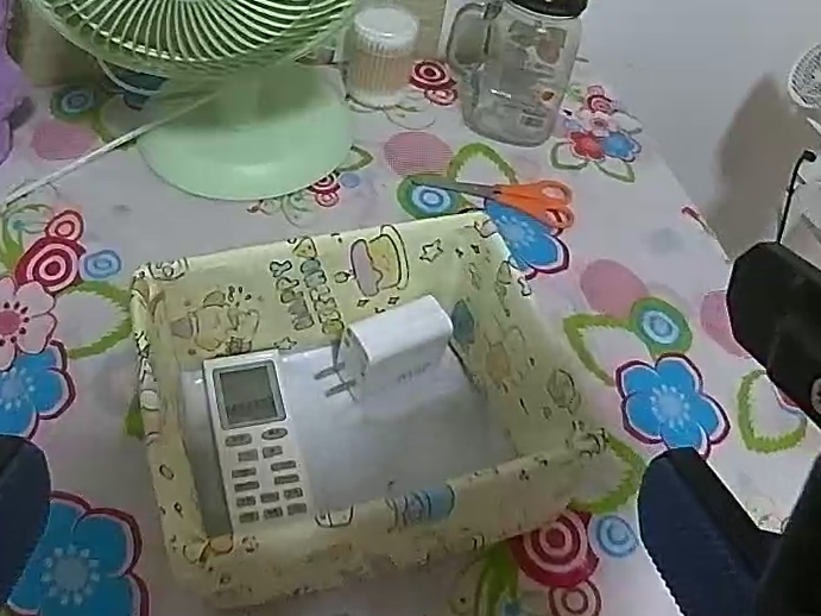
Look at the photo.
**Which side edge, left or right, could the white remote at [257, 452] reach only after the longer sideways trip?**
right

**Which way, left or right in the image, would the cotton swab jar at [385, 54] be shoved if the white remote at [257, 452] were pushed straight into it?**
right

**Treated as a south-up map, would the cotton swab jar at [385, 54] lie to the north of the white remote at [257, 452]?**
no

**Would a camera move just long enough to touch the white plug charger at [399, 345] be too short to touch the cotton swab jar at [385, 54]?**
yes

